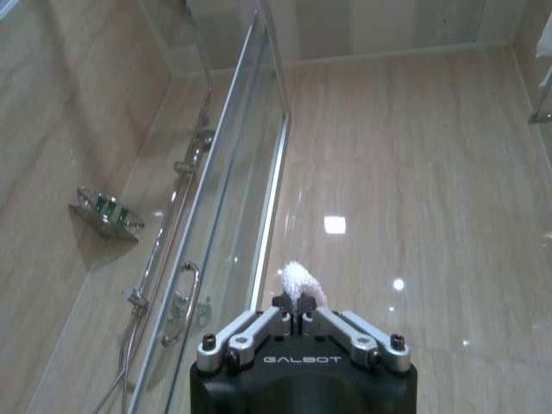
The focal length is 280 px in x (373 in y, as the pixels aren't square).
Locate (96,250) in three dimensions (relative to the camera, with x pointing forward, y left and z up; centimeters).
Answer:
(134.8, 89.3, -14.4)

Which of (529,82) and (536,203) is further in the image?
(529,82)

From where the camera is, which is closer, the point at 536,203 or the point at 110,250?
the point at 536,203

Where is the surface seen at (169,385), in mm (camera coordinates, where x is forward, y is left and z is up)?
(622, 247, -294)

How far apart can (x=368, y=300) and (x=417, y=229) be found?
295mm

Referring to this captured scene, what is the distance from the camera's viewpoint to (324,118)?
4.686ft

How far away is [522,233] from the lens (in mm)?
1006

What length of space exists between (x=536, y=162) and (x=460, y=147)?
0.267m

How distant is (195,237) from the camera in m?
0.728

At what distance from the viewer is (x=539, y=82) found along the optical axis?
1.176m

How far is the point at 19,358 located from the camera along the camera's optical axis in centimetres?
105.8

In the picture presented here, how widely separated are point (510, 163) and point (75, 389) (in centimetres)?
186.1

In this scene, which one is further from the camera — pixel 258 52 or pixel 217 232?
pixel 258 52

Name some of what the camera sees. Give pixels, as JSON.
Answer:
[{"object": "towel", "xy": [299, 279]}]

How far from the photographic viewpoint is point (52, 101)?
1.153 m

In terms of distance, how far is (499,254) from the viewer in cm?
99.2

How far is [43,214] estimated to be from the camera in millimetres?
1127

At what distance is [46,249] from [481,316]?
165.0 cm
